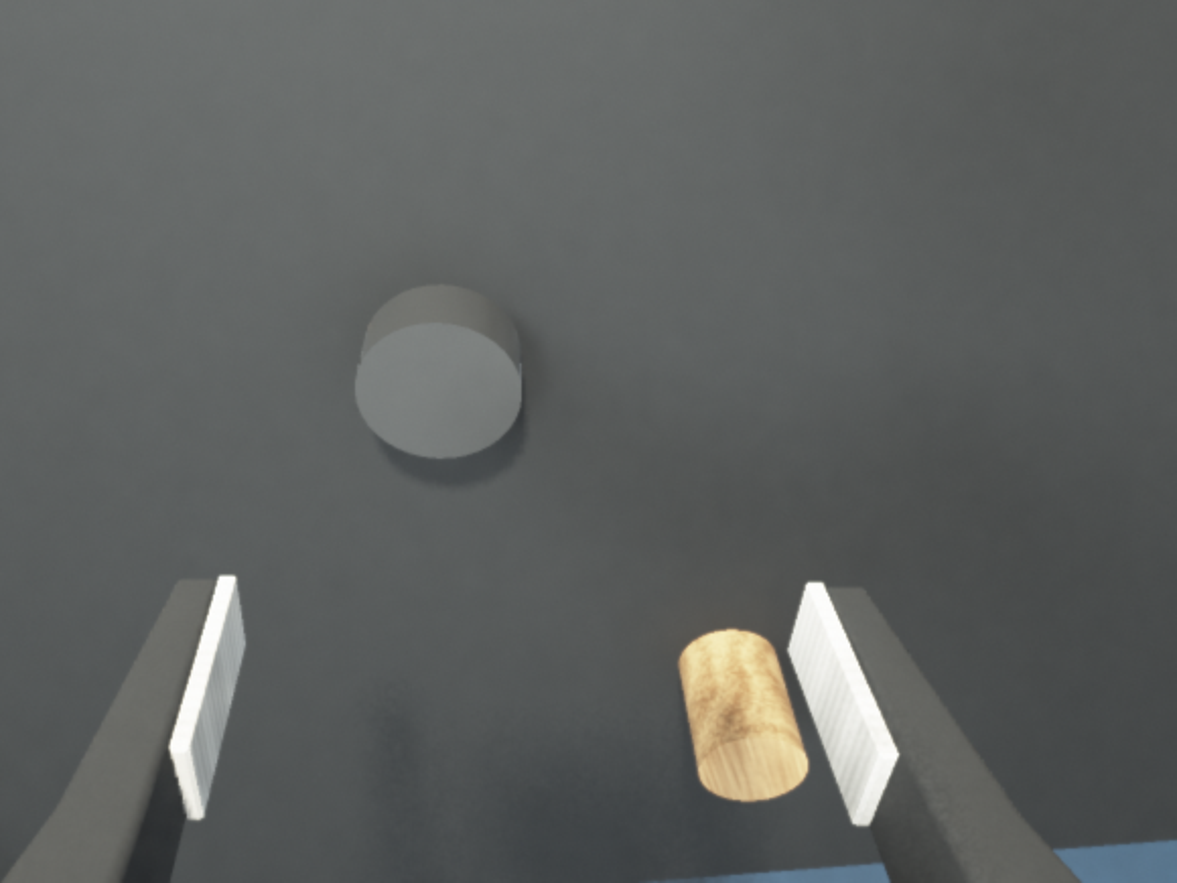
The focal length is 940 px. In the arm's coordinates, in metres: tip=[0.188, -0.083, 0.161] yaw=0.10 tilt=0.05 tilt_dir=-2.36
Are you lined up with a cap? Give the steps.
Cap: at (439, 372)
Spot straight below the gripper: (512, 255)
Error right in the image ≈ -0.017 m
Error up in the image ≈ -0.024 m
Image right, in the arm's axes = (cos(yaw), sin(yaw)) = (cos(0.10), sin(0.10)) = (0.995, 0.100)
Image up, in the arm's axes = (-sin(yaw), cos(yaw)) = (-0.100, 0.995)
Move = error right × image right + error up × image up = -0.017 × (0.995, 0.100) + (-0.024) × (-0.100, 0.995) = (-0.015, -0.026) m
Goal = tip + move = (0.188, -0.083) + (-0.015, -0.026) = (0.173, -0.109) m
Length of the move = √((-0.015)² + (-0.026)²) = 0.030 m
Lined up (within 0.02 m)? 0.030 ≥ 0.02, so no
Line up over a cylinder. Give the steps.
Cylinder: at (741, 717)
Spot straight below the gripper: (512, 255)
Error right in the image ≈ 0.077 m
Error up in the image ≈ -0.137 m
Image right, in the arm's axes = (cos(yaw), sin(yaw)) = (cos(0.10), sin(0.10)) = (0.995, 0.100)
Image up, in the arm's axes = (-sin(yaw), cos(yaw)) = (-0.100, 0.995)
Move = error right × image right + error up × image up = 0.077 × (0.995, 0.100) + (-0.137) × (-0.100, 0.995) = (0.090, -0.129) m
Goal = tip + move = (0.188, -0.083) + (0.090, -0.129) = (0.278, -0.212) m
Length of the move = √(0.090² + (-0.129)²) = 0.157 m
Lined up already (within 0.02 m)? 0.157 ≥ 0.02, so no
